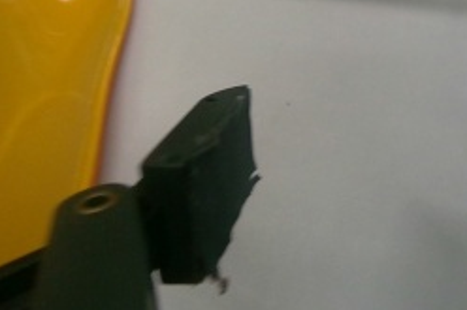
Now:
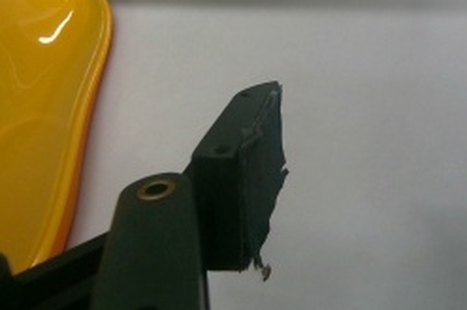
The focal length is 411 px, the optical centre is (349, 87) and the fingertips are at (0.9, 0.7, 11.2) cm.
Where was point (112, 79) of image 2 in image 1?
[132, 54]
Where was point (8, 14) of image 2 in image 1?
out of view
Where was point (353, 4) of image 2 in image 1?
out of view
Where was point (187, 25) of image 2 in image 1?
[213, 2]
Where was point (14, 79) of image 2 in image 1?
[37, 43]
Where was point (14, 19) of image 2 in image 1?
out of view
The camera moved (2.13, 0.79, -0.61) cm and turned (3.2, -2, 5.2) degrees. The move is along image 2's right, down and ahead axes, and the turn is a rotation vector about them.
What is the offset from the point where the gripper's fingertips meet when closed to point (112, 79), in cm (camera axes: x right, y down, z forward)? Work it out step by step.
In image 1: (132, 54)
Lens distortion: small
Corrected for the turn = (132, 54) rotated by (-3.2, 2, -5.2) degrees = (149, 96)
Shift in x = 149 - 112 = 37 px
Pixels from centre = 149 - 349 = -200 px
Depth = (focal length · move right - pixels from centre · move ahead) / shift = (411 · 2.13 - (-200) · (-0.61)) / 37 = (875.43 - 122) / 37 = 753.43 / 37 = 20.4 cm
Right of the camera = (x - centre x) · depth / focal length = (112 - 349) · 20.4 / 411 = -11.8 cm
Down from the camera = (y - centre y) · depth / focal length = (79 - 87) · 20.4 / 411 = -0.4 cm
Offset = (right, down, depth) - fingertips = (-11.8, -0.4, 20.4) - (0.9, 0.7, 11.2) = (-12.7, -1.1, 9.2) cm
Between the fingers? no
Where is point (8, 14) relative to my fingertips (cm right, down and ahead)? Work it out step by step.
In image 1: out of view, so can't triangulate
Depth ≈ 19.2 cm
Right of the camera ≈ -16.1 cm
Down from the camera ≈ -3.5 cm
Offset = (right, down, depth) - fingertips = (-16.1, -3.5, 19.2) - (0.9, 0.7, 11.2) = (-17.0, -4.2, 8.0) cm
Between the fingers? no
